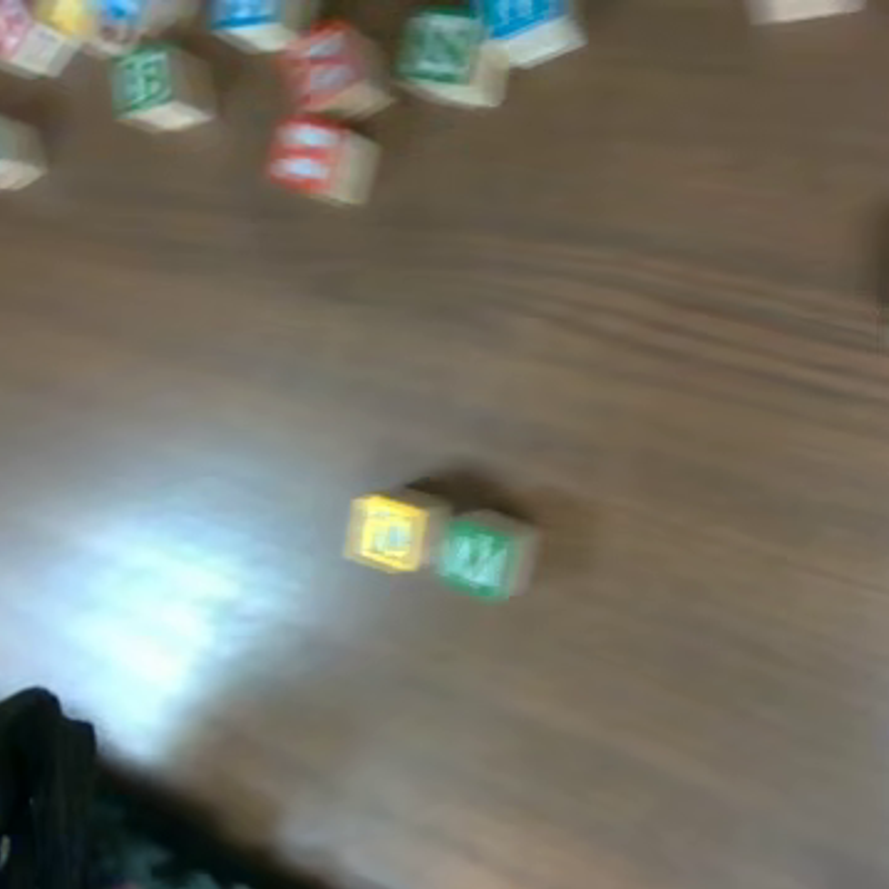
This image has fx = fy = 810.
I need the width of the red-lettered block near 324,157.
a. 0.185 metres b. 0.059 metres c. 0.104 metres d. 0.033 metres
d
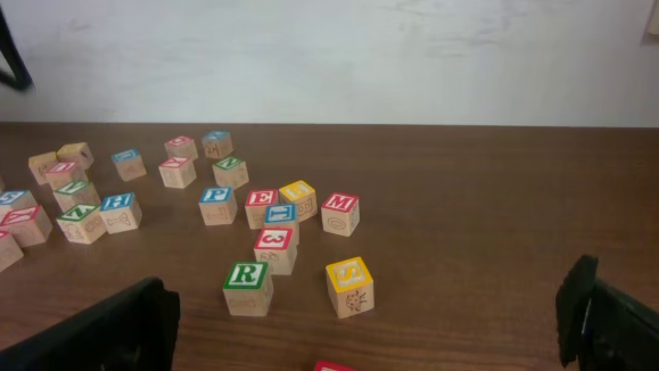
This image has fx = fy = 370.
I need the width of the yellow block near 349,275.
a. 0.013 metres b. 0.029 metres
b
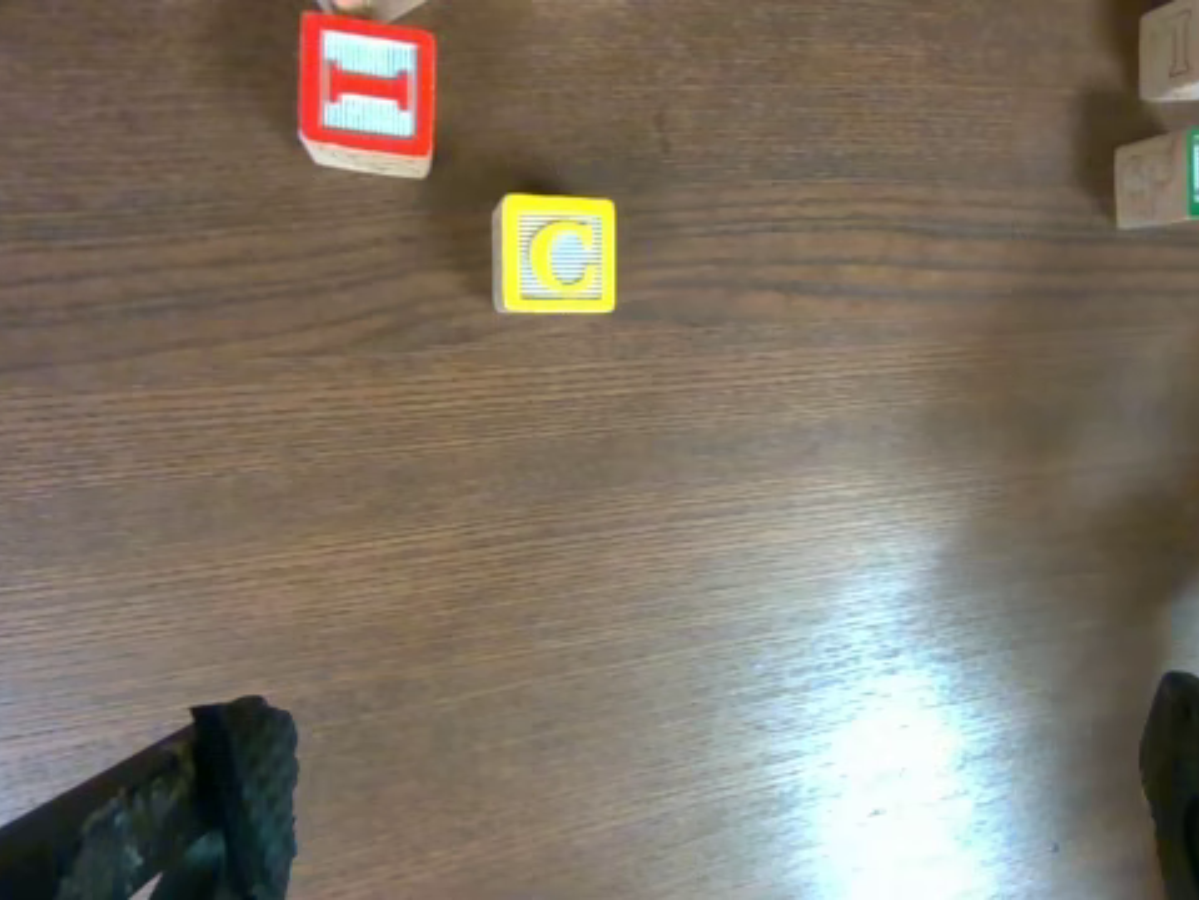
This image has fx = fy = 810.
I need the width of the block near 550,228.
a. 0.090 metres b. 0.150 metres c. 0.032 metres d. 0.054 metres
c
